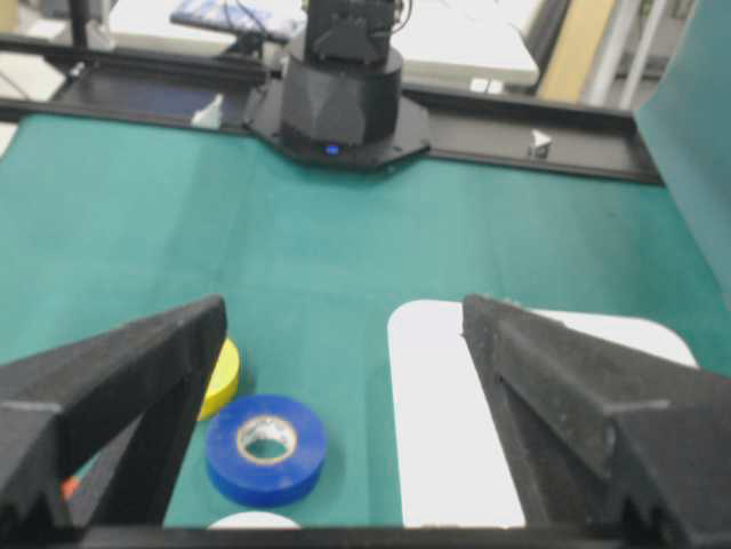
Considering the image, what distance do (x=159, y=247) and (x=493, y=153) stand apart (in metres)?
0.375

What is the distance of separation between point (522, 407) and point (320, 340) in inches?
16.33

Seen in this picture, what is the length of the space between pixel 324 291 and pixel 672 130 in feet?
1.403

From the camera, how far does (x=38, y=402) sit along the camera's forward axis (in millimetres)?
91

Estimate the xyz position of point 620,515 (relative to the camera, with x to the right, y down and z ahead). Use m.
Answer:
(0.032, 0.028, 0.091)

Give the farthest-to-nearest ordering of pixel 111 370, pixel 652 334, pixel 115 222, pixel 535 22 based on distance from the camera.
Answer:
pixel 535 22 → pixel 115 222 → pixel 652 334 → pixel 111 370

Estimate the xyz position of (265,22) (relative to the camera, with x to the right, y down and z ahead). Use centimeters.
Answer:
(-14.2, -38.6, 109.3)

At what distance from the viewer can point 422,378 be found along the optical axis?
1.717 ft

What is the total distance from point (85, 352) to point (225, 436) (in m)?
0.341

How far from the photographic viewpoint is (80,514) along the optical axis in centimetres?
11.5

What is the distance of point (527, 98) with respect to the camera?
88.9 cm

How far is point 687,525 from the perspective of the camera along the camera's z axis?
0.253 feet

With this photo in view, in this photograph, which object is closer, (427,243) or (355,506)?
(355,506)

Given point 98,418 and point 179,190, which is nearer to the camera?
point 98,418

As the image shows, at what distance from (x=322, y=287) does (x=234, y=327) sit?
8.5 centimetres

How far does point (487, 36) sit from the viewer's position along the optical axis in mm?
1241

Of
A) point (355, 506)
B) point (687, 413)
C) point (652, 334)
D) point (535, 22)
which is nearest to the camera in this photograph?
point (687, 413)

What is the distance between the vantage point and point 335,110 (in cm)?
72.0

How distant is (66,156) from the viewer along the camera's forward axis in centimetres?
69.7

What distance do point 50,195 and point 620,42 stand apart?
207.2cm

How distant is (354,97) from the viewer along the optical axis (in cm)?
71.3

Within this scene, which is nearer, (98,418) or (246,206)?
(98,418)

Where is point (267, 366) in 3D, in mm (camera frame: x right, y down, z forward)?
(-66, 57, 516)
